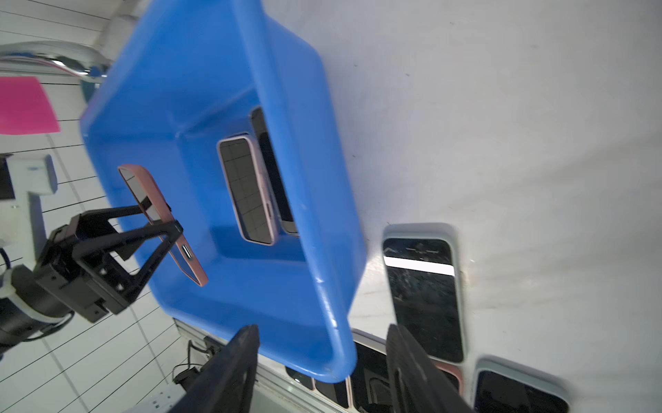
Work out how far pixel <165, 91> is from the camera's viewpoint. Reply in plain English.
Maybe 277 mm.
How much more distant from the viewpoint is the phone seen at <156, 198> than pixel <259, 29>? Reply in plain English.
My estimate is 100 mm.
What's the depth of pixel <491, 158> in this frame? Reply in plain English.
Close to 190 mm.
